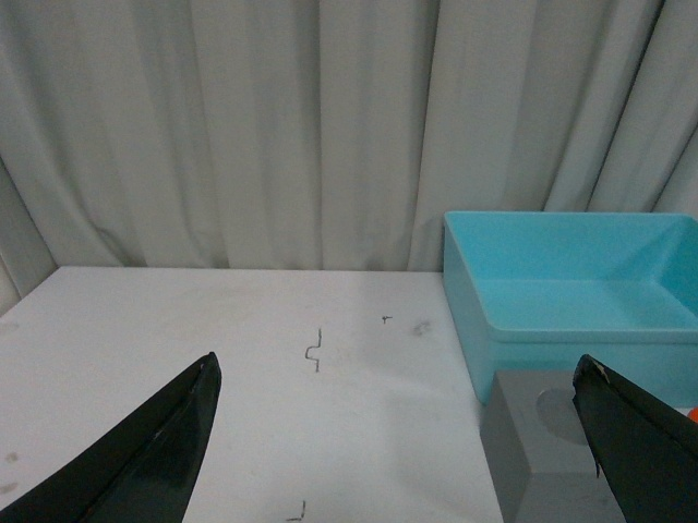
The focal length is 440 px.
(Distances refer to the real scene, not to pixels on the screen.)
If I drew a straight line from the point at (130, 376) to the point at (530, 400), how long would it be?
393 millimeters
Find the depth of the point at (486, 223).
556 millimeters
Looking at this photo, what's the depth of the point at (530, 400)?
320 millimeters
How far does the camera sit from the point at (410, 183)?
540 millimeters
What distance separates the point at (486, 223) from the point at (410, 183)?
112 millimeters
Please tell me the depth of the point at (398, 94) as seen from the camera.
478 millimeters
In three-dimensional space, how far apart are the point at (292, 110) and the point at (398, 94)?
121 millimeters
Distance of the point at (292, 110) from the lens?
498 millimeters
